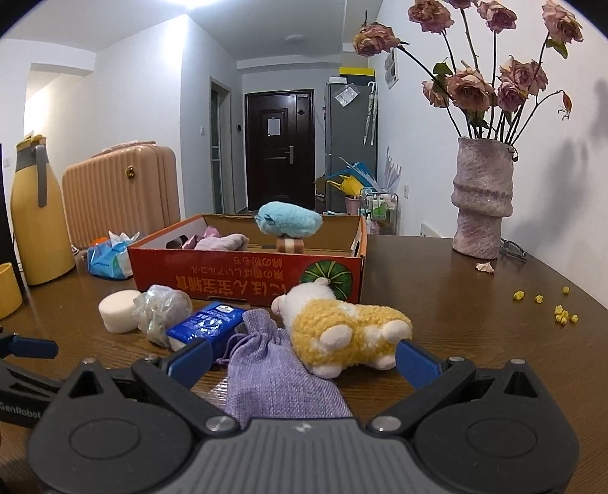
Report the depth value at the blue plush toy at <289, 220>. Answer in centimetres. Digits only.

34.5

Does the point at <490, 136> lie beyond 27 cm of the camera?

yes

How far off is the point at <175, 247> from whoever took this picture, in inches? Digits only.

18.3

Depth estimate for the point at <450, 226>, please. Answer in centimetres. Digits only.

109.9

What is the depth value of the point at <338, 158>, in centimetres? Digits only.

284.0

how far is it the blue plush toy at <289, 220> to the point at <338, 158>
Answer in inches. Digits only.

109.7

